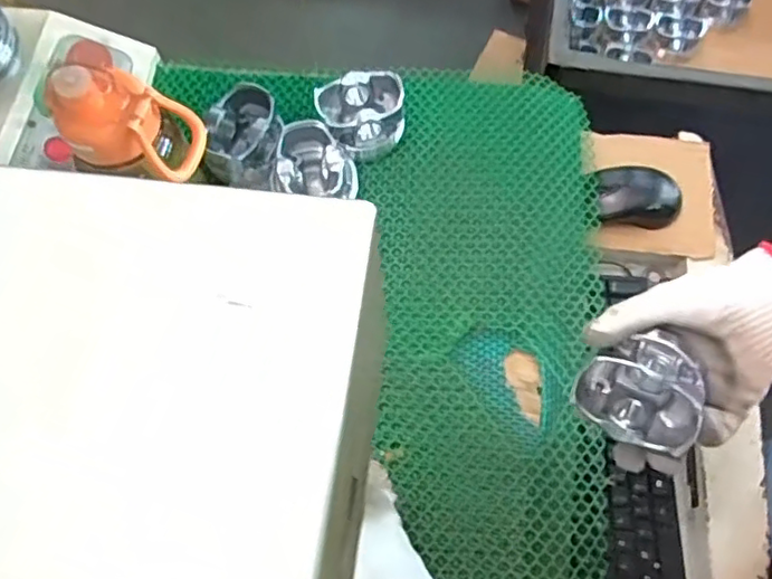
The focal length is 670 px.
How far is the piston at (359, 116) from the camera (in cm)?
63.7
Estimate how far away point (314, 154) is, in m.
0.59
